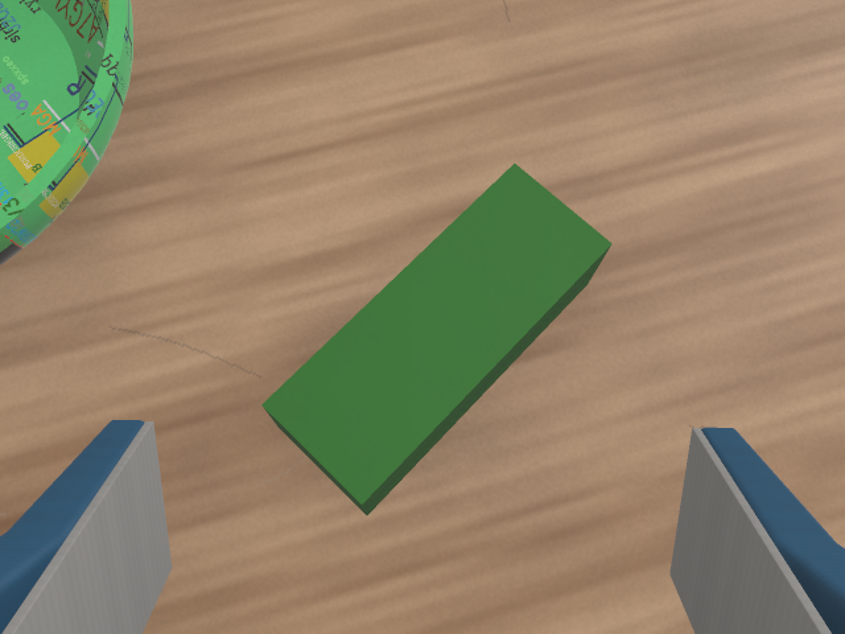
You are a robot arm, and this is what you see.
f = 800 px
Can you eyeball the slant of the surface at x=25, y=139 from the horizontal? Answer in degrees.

0°

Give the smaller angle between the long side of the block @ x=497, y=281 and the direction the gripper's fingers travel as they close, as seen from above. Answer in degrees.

47°

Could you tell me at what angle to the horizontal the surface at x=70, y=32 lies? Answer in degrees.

38°

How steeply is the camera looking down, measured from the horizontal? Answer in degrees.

71°

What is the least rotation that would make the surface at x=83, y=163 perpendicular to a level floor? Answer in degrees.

10°

